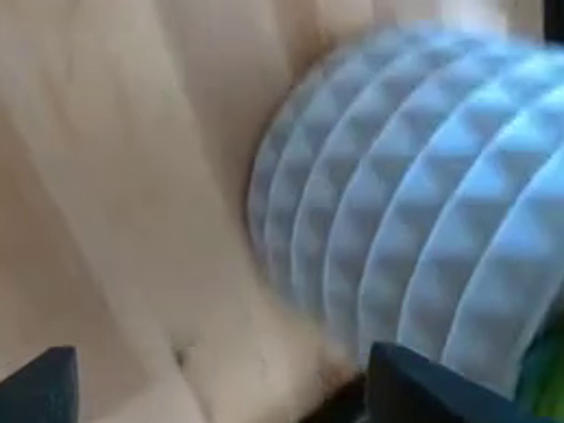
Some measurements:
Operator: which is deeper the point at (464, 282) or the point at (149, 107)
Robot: the point at (149, 107)
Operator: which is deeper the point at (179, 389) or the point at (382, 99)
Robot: the point at (179, 389)
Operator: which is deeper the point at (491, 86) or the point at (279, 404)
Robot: the point at (279, 404)
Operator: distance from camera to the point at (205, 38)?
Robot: 25.0 cm
